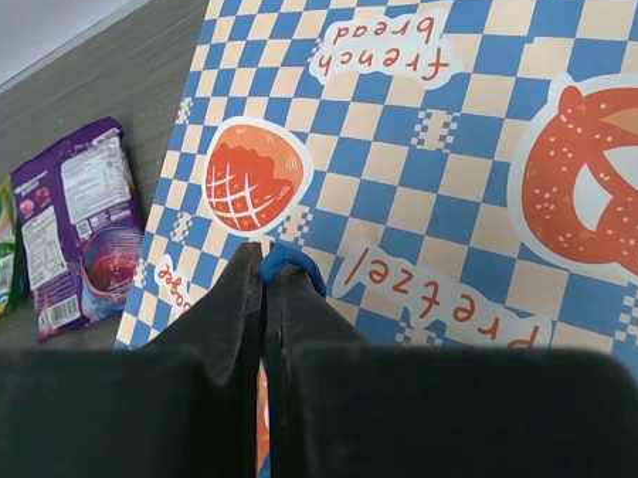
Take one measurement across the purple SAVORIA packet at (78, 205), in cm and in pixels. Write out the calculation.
Actual span ~ 15.9 cm
Endpoints: (67, 137), (97, 319)
Span in pixels = sqrt((97 - 67)**2 + (319 - 137)**2) = 184 px
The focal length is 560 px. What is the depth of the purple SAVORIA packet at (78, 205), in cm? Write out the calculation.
Distance = focal length * actual span / span in pixels = 560 * 15.9 / 184 = 48.4 cm
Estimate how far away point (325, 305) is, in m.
0.100
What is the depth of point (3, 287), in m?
0.501
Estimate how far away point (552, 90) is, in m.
0.181
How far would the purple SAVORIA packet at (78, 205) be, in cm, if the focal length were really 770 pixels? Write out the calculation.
Distance = focal length * actual span / span in pixels = 770 * 15.9 / 184 = 66.5 cm
